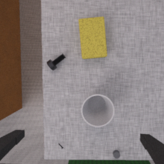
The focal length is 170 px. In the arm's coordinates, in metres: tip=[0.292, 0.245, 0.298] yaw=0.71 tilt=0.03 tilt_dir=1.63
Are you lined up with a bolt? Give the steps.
Bolt: pixel (55, 62)
Where the gripper would land: (88, 89)
Offset right in the image ≈ -0.091 m
Offset up in the image ≈ 0.075 m
Image right, in the arm's axes = (cos(yaw), sin(yaw)) = (cos(0.71), sin(0.71)) = (0.758, 0.652)
Image up, in the arm's axes = (-sin(yaw), cos(yaw)) = (-0.652, 0.758)
Move = offset right * image right + offset up * image up = -0.091 * (0.758, 0.652) + 0.075 * (-0.652, 0.758) = (-0.118, -0.002) m
New position = tip + move = (0.292, 0.245) + (-0.118, -0.002) = (0.174, 0.243) m
Distance to move = sqrt((-0.118)^2 + (-0.002)^2) = 0.118 m
Lined up (within 0.02 m)? 0.118 >= 0.02, so no
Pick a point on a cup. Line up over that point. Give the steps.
Cup: pixel (98, 110)
Where the gripper would land: (88, 89)
Offset right in the image ≈ 0.029 m
Offset up in the image ≈ -0.059 m
Image right, in the arm's axes = (cos(yaw), sin(yaw)) = (cos(0.71), sin(0.71)) = (0.758, 0.652)
Image up, in the arm's axes = (-sin(yaw), cos(yaw)) = (-0.652, 0.758)
Move = offset right * image right + offset up * image up = 0.029 * (0.758, 0.652) + (-0.059) * (-0.652, 0.758) = (0.060, -0.026) m
New position = tip + move = (0.292, 0.245) + (0.060, -0.026) = (0.352, 0.219) m
Distance to move = sqrt(0.060^2 + (-0.026)^2) = 0.065 m
Lined up before the move (within 0.02 m)? 0.065 >= 0.02, so no
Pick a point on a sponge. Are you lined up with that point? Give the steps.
Sponge: pixel (93, 38)
Where the gripper would land: (88, 89)
Offset right in the image ≈ 0.010 m
Offset up in the image ≈ 0.140 m
Image right, in the arm's axes = (cos(yaw), sin(yaw)) = (cos(0.71), sin(0.71)) = (0.758, 0.652)
Image up, in the arm's axes = (-sin(yaw), cos(yaw)) = (-0.652, 0.758)
Move = offset right * image right + offset up * image up = 0.010 * (0.758, 0.652) + 0.140 * (-0.652, 0.758) = (-0.084, 0.113) m
New position = tip + move = (0.292, 0.245) + (-0.084, 0.113) = (0.208, 0.358) m
Distance to move = sqrt((-0.084)^2 + 0.113^2) = 0.141 m
Lined up (within 0.02 m)? 0.141 >= 0.02, so no
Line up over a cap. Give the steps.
Cap: pixel (116, 154)
Where the gripper would land: (88, 89)
Offset right in the image ≈ 0.085 m
Offset up in the image ≈ -0.184 m
Image right, in the arm's axes = (cos(yaw), sin(yaw)) = (cos(0.71), sin(0.71)) = (0.758, 0.652)
Image up, in the arm's axes = (-sin(yaw), cos(yaw)) = (-0.652, 0.758)
Move = offset right * image right + offset up * image up = 0.085 * (0.758, 0.652) + (-0.184) * (-0.652, 0.758) = (0.184, -0.084) m
New position = tip + move = (0.292, 0.245) + (0.184, -0.084) = (0.476, 0.161) m
Distance to move = sqrt(0.184^2 + (-0.084)^2) = 0.202 m
Lined up before the move (within 0.02 m)? 0.202 >= 0.02, so no
